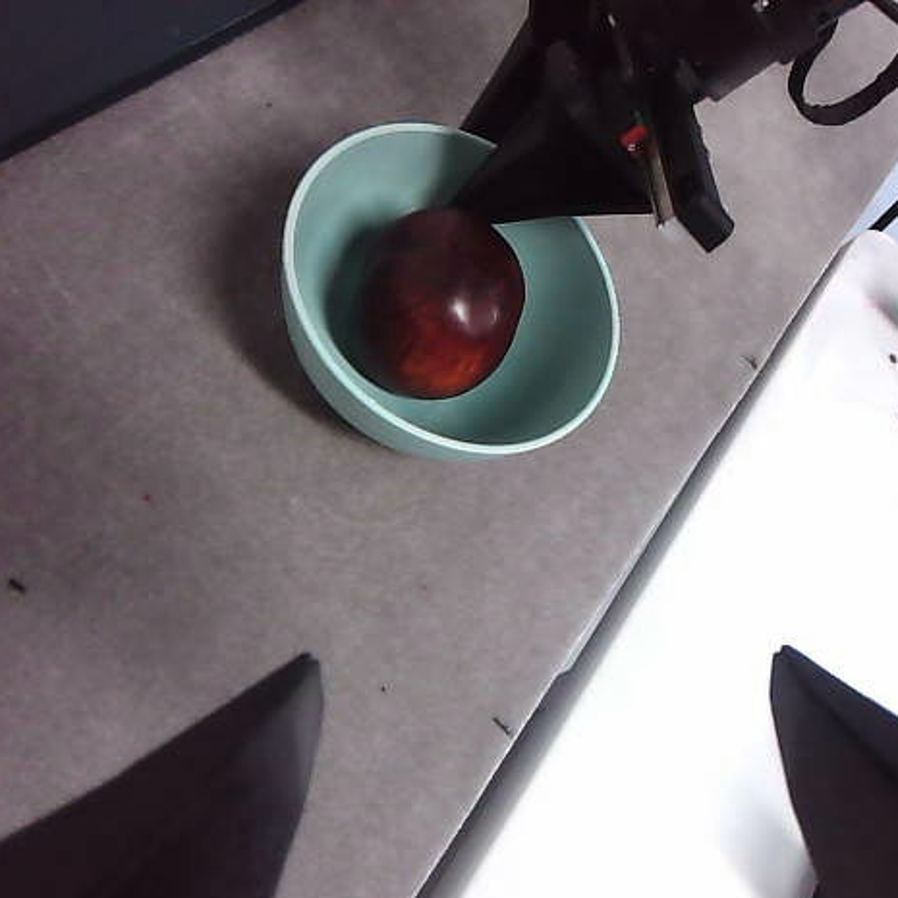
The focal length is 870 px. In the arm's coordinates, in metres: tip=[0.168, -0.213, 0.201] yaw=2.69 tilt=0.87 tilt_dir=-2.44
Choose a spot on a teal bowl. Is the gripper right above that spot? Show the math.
Teal bowl: pixel (387, 172)
Where the gripper would land: (297, 775)
Error right in the picture ≈ 0.001 m
Error up in the picture ≈ 0.203 m
Picture right, in the arm's axes = (cos(yaw), sin(yaw)) = (cos(2.69), sin(2.69)) = (-0.900, 0.436)
Picture up, in the arm's axes = (-sin(yaw), cos(yaw)) = (-0.436, -0.900)
Move = error right × picture right + error up × picture up = 0.001 × (-0.900, 0.436) + 0.203 × (-0.436, -0.900) = (-0.089, -0.182) m
Target = tip + move = (0.168, -0.213) + (-0.089, -0.182) = (0.079, -0.395) m
Length of the move = √((-0.089)² + (-0.182)²) = 0.203 m
Lined up (within 0.02 m)? 0.203 ≥ 0.02, so no
